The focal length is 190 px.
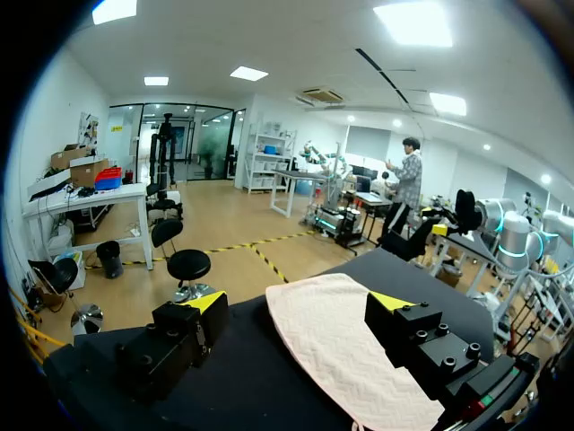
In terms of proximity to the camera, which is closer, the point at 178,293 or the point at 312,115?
the point at 178,293

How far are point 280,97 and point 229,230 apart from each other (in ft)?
9.142

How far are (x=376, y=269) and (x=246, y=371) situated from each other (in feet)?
1.850

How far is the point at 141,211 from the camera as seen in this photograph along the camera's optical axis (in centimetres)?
107.0

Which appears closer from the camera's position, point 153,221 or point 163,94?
point 153,221

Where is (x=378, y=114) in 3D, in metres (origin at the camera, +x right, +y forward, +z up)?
(1.553, 2.877, 2.004)

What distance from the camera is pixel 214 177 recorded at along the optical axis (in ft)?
13.486

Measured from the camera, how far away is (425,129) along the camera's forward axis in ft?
8.963

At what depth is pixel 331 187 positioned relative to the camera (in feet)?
8.972

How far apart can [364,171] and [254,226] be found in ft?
8.901

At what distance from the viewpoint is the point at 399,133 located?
3411 millimetres

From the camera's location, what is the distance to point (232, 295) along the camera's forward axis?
50.39 inches

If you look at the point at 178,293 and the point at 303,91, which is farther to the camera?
the point at 303,91

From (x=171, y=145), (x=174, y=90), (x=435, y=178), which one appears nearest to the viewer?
(x=171, y=145)

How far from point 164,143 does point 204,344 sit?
255.1cm

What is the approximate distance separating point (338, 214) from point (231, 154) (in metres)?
2.968

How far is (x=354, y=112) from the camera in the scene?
310.8 centimetres

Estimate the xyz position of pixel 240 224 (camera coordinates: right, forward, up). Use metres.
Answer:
(-0.686, 2.378, -0.032)

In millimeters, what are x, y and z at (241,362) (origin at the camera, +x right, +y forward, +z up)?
(-94, 263, -249)

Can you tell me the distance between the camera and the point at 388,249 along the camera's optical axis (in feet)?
5.529

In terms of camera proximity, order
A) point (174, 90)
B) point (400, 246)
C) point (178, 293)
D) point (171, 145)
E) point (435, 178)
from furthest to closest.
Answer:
point (435, 178), point (174, 90), point (171, 145), point (400, 246), point (178, 293)

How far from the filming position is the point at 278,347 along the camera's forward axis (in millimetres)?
312

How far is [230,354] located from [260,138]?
3593 millimetres
